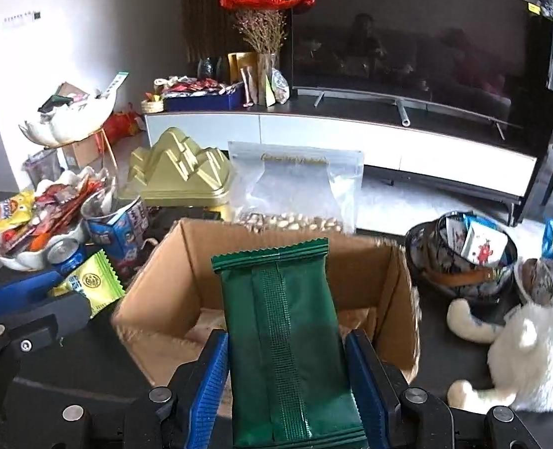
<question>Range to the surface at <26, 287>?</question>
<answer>Approximately 11.4 cm.</answer>
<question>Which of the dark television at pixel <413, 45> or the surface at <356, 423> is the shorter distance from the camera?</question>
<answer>It's the surface at <356, 423>.</answer>
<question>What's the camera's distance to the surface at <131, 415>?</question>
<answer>It's roughly 6.1 cm from the lens.</answer>
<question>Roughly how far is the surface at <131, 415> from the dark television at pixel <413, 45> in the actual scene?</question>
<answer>They're about 159.9 cm apart.</answer>
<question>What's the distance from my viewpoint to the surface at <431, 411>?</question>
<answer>I'd say 6.1 cm.</answer>
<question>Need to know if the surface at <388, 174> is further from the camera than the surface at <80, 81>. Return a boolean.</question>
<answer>false</answer>
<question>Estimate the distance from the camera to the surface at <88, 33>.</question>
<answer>About 182.8 cm from the camera.</answer>
